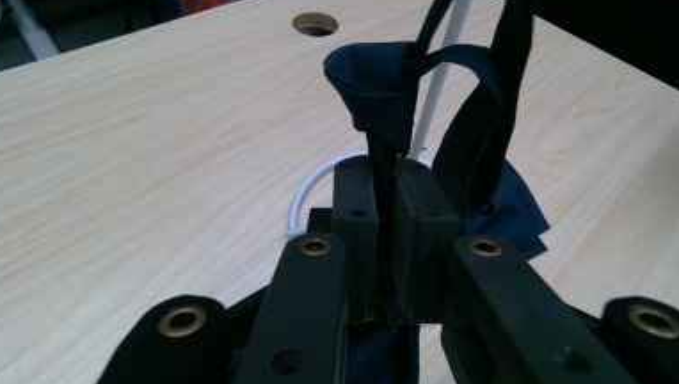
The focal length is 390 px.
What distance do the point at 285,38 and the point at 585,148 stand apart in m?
0.305

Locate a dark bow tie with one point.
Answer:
(375, 88)

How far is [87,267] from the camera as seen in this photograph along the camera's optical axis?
0.234 metres

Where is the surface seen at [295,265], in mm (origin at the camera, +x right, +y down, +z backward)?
(-8, 13, -69)

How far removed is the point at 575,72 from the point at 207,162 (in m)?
0.387

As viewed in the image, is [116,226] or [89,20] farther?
[89,20]

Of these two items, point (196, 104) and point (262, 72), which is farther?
point (262, 72)

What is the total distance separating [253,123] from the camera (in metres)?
0.319

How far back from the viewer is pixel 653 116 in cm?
37.2

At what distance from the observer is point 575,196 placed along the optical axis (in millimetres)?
299

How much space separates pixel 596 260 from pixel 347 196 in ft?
0.831

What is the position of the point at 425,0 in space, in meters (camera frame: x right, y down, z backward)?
(0.107, -0.236, -0.470)

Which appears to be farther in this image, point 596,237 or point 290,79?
point 290,79

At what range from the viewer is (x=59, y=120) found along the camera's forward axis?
0.997ft

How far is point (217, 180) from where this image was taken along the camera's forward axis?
28.1 centimetres

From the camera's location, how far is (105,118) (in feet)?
1.013

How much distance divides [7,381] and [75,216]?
3.85 inches

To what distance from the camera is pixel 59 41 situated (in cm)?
137.4
